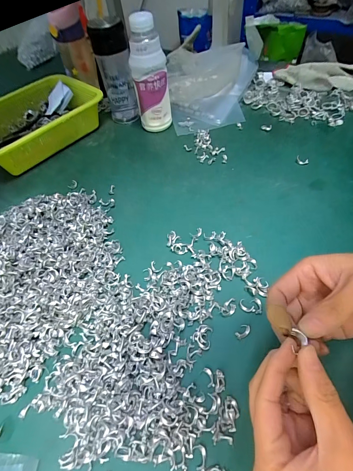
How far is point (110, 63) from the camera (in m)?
0.522
